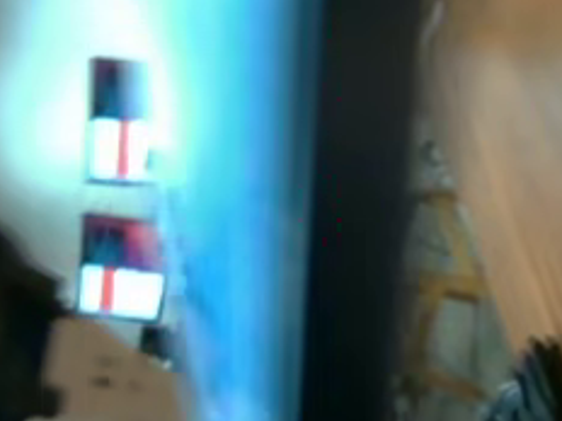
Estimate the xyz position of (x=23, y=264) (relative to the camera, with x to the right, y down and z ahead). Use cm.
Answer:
(-9.9, 2.1, 31.0)

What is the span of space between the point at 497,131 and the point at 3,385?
0.494 metres

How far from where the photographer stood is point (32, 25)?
11.695 ft

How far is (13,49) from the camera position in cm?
359.2

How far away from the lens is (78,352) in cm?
30.5

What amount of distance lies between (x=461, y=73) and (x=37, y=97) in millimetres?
3174

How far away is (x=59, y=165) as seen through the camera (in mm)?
3695

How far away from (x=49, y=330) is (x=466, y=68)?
53.8 cm

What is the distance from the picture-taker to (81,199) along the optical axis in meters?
3.720

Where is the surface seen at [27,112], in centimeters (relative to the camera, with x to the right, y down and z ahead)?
(-113.7, -44.4, 365.3)

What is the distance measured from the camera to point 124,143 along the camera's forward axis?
2.775 m

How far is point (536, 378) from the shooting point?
1.657ft

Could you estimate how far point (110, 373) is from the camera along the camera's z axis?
1.008 feet

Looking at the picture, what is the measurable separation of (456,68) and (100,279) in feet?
8.264

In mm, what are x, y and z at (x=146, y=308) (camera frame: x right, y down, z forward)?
(-515, 382, 3100)

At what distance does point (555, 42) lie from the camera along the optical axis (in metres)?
0.570
